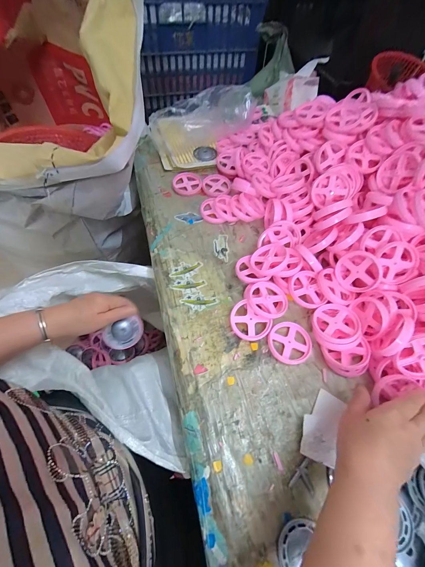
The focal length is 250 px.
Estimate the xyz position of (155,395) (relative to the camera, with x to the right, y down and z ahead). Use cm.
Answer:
(-8.9, 17.4, 38.4)

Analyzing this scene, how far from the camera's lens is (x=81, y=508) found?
0.644 feet

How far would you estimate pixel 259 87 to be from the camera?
85.8 centimetres

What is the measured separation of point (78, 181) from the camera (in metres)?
0.46

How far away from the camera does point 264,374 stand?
1.177 feet

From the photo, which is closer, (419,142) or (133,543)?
(133,543)

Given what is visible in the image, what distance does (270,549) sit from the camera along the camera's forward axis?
10.52 inches

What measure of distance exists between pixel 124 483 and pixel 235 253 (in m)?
0.37

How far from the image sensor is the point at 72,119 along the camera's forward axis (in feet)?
3.29

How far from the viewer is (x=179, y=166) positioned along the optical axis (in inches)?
23.16

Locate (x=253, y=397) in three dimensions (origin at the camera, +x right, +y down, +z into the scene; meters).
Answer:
(0.057, 0.158, 0.344)

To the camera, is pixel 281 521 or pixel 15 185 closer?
pixel 281 521

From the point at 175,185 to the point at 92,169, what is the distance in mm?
222

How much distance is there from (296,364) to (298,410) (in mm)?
60

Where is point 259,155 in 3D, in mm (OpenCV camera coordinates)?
(110, -302, 580)

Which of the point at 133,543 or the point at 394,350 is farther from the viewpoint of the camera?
the point at 394,350

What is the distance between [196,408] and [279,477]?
126 millimetres

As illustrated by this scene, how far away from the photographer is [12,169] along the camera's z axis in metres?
0.40

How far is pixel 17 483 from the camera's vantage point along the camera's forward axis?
178 mm

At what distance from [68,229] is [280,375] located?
53.1 cm

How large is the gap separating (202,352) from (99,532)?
0.21 m

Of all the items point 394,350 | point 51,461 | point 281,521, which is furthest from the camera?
point 394,350

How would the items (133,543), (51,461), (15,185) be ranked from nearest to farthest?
(51,461)
(133,543)
(15,185)
